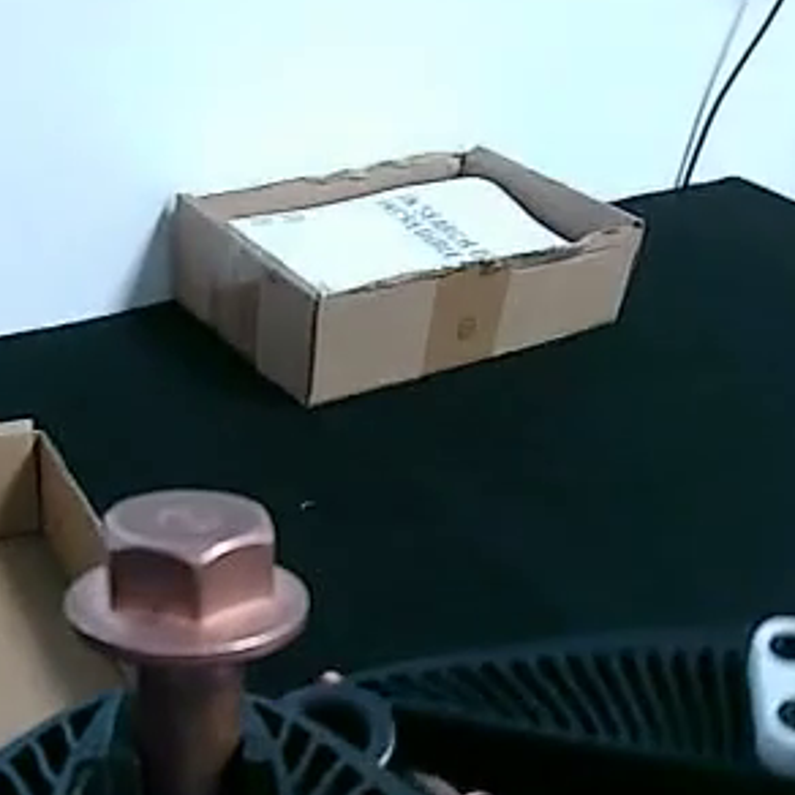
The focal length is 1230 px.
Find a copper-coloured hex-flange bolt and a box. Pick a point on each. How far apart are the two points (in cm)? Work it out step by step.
Copper-coloured hex-flange bolt: at (186, 600), depth ≈ 10.8 cm
Box: at (325, 347), depth ≈ 54.6 cm
Offset in the image plane ≈ 8.5 cm
Depth offset = 54.6 - 10.8 = 43.8 cm
Straight-line distance = √(offset in the image plane² + depth offset²) = √(8.5² + 43.8²) = 44.6 cm
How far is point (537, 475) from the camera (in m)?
0.526
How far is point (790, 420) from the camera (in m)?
0.591
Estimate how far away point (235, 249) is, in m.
0.569
